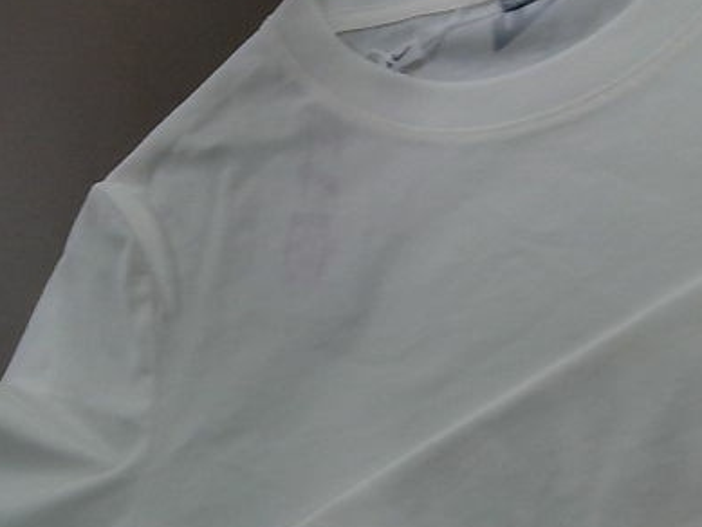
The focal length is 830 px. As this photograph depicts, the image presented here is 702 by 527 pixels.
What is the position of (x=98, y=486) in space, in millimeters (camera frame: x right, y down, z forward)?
(-108, 95, 352)

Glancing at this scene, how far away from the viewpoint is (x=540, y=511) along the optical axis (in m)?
0.29

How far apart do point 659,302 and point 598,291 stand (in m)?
0.02

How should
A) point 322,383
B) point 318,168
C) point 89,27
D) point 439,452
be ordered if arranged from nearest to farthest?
1. point 439,452
2. point 322,383
3. point 318,168
4. point 89,27

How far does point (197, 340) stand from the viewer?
1.147ft

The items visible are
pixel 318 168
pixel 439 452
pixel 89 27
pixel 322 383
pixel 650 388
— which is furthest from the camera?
pixel 89 27

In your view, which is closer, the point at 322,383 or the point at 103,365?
the point at 322,383

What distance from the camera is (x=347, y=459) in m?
0.32

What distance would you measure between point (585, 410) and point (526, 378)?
0.072 feet

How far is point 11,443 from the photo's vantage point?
37.4 centimetres

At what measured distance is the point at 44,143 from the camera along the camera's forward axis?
0.41m

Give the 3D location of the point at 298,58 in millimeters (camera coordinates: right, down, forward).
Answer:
(-23, -90, 361)

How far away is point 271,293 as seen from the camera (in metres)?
0.34

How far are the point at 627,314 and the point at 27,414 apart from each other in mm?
259

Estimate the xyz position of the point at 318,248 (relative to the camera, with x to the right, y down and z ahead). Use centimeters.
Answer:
(-1.3, -0.6, 33.9)

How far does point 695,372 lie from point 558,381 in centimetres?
4.3

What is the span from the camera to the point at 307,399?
1.069ft

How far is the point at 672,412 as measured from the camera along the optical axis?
0.916ft

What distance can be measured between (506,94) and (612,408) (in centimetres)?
12.2

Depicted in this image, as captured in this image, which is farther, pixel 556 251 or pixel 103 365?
pixel 103 365

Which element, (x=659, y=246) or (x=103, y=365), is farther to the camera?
(x=103, y=365)

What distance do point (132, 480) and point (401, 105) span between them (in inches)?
7.52

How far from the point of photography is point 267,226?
1.147 feet
